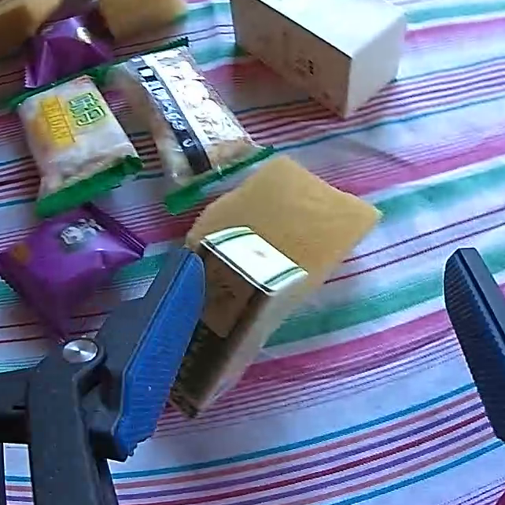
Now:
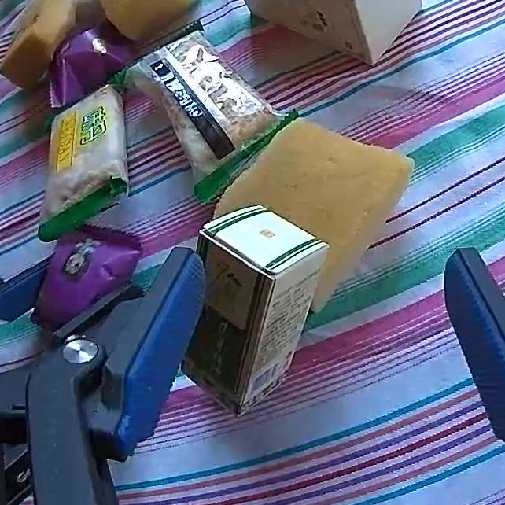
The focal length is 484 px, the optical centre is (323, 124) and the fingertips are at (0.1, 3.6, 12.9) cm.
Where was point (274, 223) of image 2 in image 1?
[262, 245]
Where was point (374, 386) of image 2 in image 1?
[315, 408]
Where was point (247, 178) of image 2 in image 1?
[232, 199]
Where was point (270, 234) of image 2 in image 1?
[262, 255]
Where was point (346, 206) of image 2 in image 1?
[320, 242]
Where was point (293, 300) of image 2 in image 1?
[272, 317]
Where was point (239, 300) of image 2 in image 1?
[229, 311]
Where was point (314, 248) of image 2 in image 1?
[299, 274]
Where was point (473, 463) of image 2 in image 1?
[400, 486]
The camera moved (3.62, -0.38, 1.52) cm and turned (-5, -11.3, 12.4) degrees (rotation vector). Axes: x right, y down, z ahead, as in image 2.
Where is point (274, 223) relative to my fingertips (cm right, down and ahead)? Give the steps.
In image 1: (262, 245)
Lens distortion: small
Without the rotation = (262, 245) rotated by (5, 11.3, -12.4) degrees = (380, 201)
Parallax in x = 380 - 274 = 106 px
Pixels from centre = 380 - 323 = 57 px
Depth = (focal length * move right - pixels from centre * move ahead) / parallax = (484 * 3.62 - 57 * 1.52) / 106 = (1752.08 - 86.64) / 106 = 1665.44 / 106 = 15.7 cm
Right of the camera = (x - centre x) * depth / focal length = (274 - 323) * 15.7 / 484 = -1.6 cm
Down from the camera = (y - centre y) * depth / focal length = (223 - 124) * 15.7 / 484 = 3.2 cm
From the fingertips = (right, down, depth) - fingertips = (-1.6, 3.2, 15.7) - (0.1, 3.6, 12.9) = (-1.7, -0.4, 2.8) cm
Is that point where the fingertips would close? no
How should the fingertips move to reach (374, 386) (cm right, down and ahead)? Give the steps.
In image 1: (315, 408)
Lens distortion: large, but it mostly cancels out here
Without the rotation = (315, 408) rotated by (5, 11.3, -12.4) degrees = (465, 346)
Parallax in x = 465 - 374 = 91 px
Pixels from centre = 465 - 323 = 142 px
Depth = (focal length * move right - pixels from centre * move ahead) / parallax = (484 * 3.62 - 142 * 1.52) / 91 = (1752.08 - 215.84) / 91 = 1536.24 / 91 = 16.9 cm
Right of the camera ~ 2.0 cm
Down from the camera ~ 10.3 cm
From the fingertips = (right, down, depth) - fingertips = (2.0, 10.3, 16.9) - (0.1, 3.6, 12.9) = (1.9, 6.7, 4.0) cm
Is that point where the fingertips would close? no
